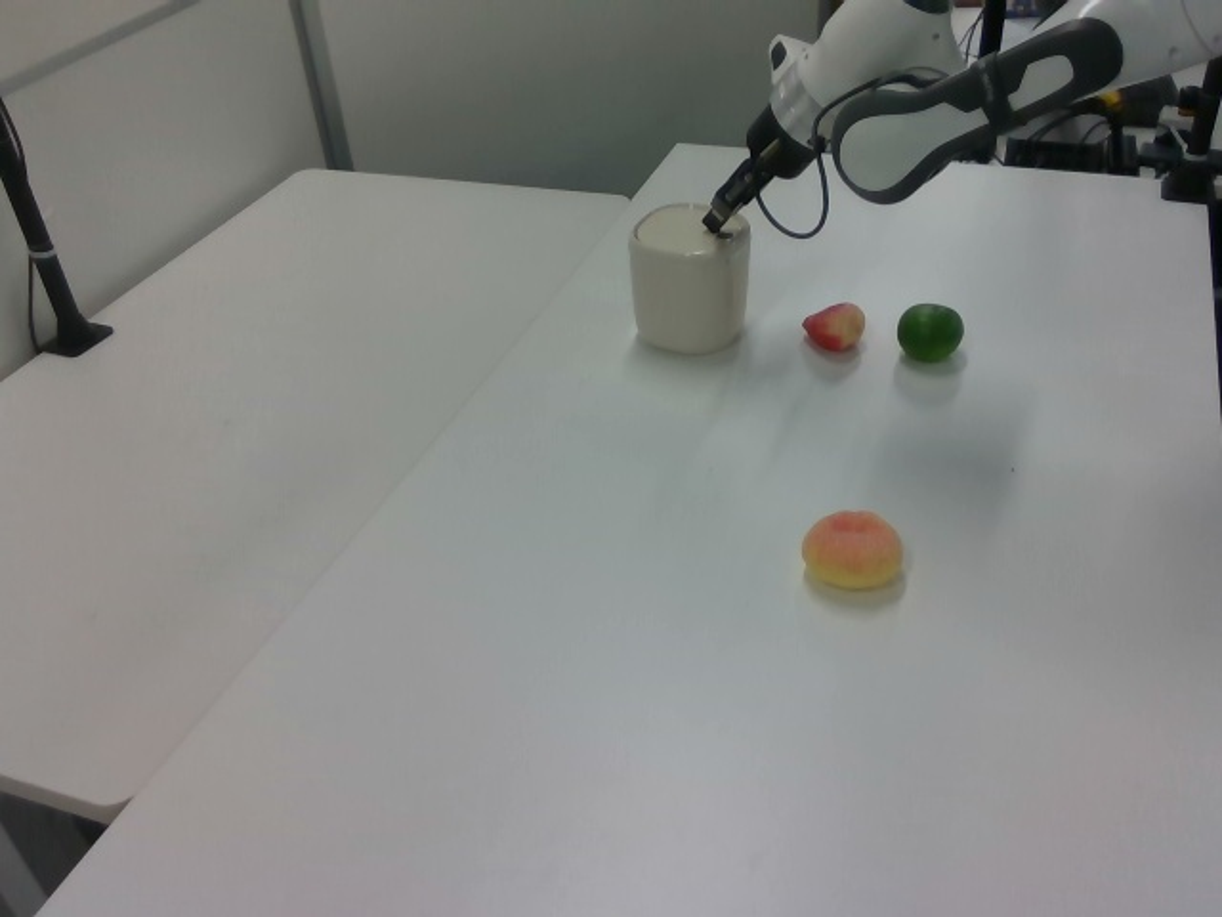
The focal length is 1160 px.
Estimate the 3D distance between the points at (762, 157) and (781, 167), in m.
0.022
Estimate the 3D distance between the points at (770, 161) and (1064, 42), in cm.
34.4
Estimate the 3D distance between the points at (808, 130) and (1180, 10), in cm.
35.8
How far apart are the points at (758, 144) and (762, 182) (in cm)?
5.3
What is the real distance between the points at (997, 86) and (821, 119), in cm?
21.5
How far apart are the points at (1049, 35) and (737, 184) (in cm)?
37.3
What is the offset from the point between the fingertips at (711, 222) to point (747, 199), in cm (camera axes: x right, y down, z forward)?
3.4, -1.2, -6.6
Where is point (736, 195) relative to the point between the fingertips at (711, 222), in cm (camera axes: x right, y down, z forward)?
1.8, -0.8, -10.2
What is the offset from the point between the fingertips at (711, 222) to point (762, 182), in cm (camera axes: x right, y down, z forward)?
4.8, -2.5, -9.1
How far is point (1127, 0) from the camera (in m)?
0.919
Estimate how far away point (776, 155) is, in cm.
120.6
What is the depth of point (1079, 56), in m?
0.931
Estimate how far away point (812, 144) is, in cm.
117.8
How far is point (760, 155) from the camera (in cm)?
121.5
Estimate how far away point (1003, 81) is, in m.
0.965
